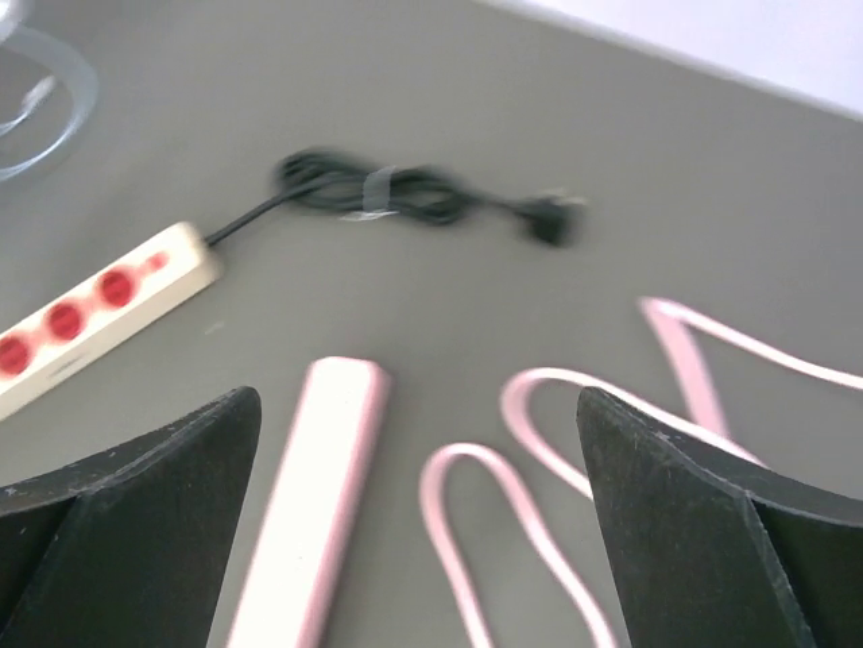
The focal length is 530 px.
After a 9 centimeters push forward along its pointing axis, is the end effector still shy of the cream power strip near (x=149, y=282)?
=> Yes
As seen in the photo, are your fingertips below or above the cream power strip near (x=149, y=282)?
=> Below
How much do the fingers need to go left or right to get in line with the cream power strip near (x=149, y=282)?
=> Left 20.8 centimeters
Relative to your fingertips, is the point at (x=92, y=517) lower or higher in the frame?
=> Lower
